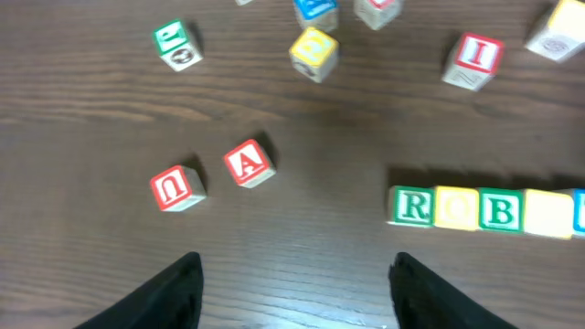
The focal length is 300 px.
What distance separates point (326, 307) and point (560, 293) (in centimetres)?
17.9

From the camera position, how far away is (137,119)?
30.3 centimetres

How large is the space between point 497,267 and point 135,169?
1.096 ft

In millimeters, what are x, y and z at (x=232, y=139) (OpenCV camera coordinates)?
(-59, -25, 284)

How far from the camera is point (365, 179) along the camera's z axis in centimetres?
26.1

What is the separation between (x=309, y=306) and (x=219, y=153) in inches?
6.23

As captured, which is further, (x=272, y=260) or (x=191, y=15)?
(x=191, y=15)

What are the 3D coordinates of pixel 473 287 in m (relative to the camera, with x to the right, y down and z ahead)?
(0.143, 0.097, 0.234)

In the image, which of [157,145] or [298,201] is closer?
[298,201]

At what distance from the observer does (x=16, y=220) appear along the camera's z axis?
0.993 feet

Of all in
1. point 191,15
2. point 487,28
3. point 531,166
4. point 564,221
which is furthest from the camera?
point 191,15

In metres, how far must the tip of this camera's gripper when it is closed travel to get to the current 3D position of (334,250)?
0.167

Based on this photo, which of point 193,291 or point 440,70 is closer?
point 193,291

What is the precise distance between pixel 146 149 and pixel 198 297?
0.785 feet

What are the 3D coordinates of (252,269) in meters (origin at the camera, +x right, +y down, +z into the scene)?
(-0.037, 0.091, 0.261)

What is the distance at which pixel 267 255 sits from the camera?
26.1 cm

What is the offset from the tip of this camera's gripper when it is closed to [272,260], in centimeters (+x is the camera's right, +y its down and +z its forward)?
(-1.8, 4.9, 16.5)

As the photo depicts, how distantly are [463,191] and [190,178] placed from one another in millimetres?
222

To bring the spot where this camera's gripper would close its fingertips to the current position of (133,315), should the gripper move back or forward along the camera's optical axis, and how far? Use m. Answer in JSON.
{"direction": "back", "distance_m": 0.035}

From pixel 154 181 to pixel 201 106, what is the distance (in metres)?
0.087

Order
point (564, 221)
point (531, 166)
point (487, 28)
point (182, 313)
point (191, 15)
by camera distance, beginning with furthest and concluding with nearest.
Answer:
point (191, 15) > point (487, 28) > point (531, 166) > point (564, 221) > point (182, 313)

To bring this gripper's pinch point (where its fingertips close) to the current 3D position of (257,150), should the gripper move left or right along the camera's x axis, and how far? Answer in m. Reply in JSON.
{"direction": "left", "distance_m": 0.030}

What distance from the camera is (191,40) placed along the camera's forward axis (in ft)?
0.940

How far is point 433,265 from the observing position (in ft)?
0.792

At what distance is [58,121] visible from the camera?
316mm

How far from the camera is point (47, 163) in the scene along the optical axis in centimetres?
30.9

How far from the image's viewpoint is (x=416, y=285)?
0.074 meters
